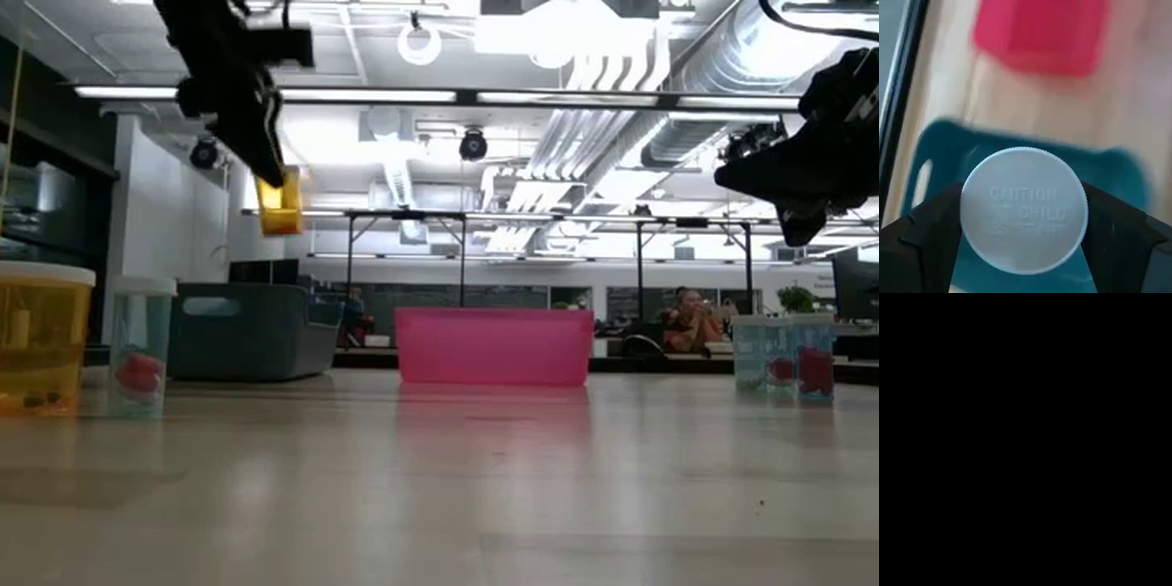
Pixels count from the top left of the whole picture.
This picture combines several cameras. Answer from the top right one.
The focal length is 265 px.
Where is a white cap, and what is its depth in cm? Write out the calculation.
Position in the image: (1024, 208)
Opposite edges: (1024, 146), (1024, 274)
Apparent size = 274 - 146 = 128 px
Real size ~ 4.4 cm
Depth = focal length * real size / apparent size = 265 * 4.4 / 128 = 9.1 cm
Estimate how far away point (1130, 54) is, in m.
0.271
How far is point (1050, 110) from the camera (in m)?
0.296
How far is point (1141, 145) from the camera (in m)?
0.257
